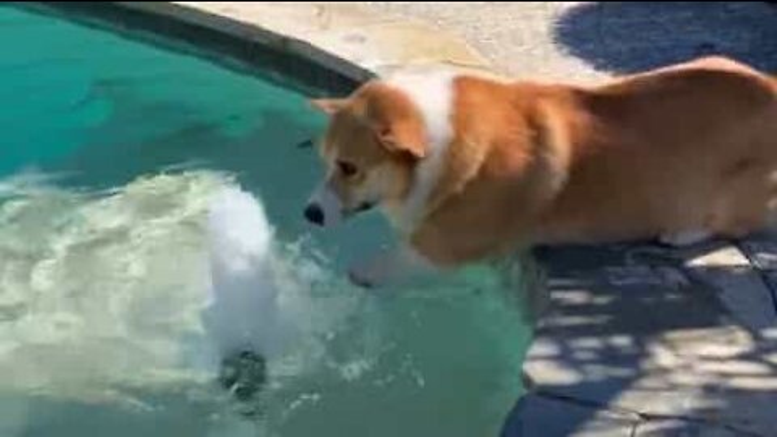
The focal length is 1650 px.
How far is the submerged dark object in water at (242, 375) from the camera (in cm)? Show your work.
Edges: (242, 350), (242, 401)
True span: about 14.8 cm
Span in pixels = 401 - 350 = 51 px
Depth = focal length * true span / span in pixels = 1650 * 14.8 / 51 = 478.8 cm
